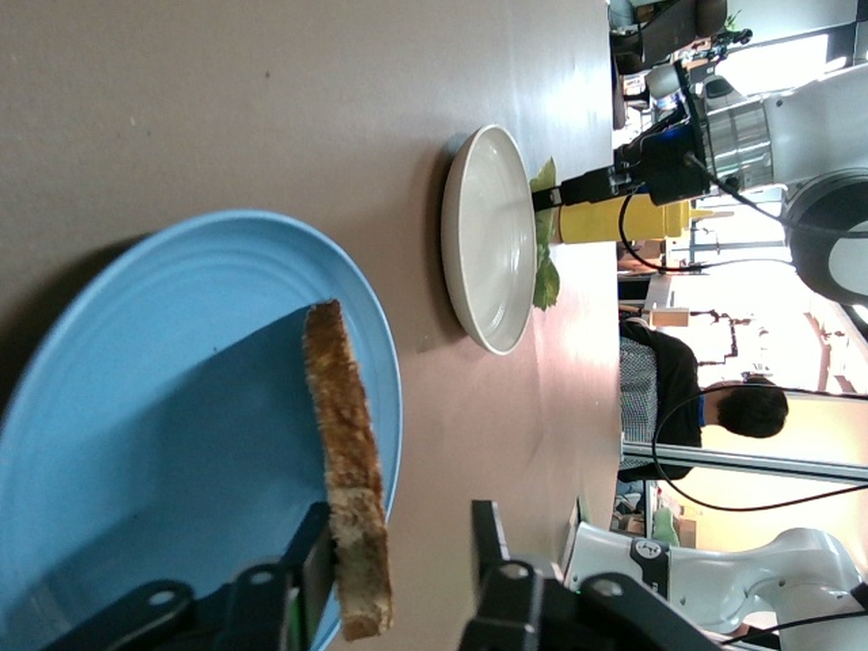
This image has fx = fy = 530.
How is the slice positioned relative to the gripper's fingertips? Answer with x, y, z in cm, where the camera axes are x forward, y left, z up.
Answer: (-0.7, 1.7, 2.0)
